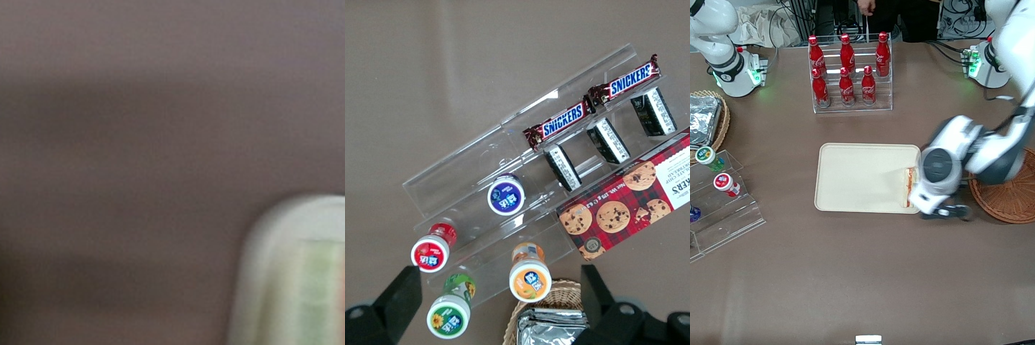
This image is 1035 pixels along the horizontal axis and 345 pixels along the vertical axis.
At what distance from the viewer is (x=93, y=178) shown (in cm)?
29.7

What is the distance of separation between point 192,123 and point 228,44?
3.9 centimetres

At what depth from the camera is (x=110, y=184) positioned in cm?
29.7

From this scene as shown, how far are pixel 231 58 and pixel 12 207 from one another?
0.438 feet

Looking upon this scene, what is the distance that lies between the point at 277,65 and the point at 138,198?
0.090 metres

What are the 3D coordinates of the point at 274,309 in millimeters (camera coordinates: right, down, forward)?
(50, 69, 297)

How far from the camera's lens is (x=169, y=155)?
0.953 feet

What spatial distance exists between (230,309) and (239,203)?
0.187 feet

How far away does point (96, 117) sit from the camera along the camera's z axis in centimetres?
29.0

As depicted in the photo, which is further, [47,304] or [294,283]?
[47,304]

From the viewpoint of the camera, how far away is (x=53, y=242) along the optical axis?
0.307 meters

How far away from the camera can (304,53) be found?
274 mm

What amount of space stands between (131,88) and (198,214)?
0.070m

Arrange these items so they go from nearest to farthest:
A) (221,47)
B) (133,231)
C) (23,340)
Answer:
(221,47), (133,231), (23,340)

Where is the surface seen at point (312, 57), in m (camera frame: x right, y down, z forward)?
(0.061, -0.050, 0.273)

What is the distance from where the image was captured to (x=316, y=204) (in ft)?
0.933

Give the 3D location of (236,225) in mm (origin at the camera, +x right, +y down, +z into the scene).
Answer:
(31, 27, 294)

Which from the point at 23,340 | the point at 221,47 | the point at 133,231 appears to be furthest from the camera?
the point at 23,340

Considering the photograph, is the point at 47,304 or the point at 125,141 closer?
the point at 125,141

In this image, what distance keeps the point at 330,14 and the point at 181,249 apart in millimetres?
128

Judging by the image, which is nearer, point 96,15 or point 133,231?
point 96,15

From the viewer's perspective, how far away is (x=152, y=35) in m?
0.279

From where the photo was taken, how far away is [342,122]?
27.8cm
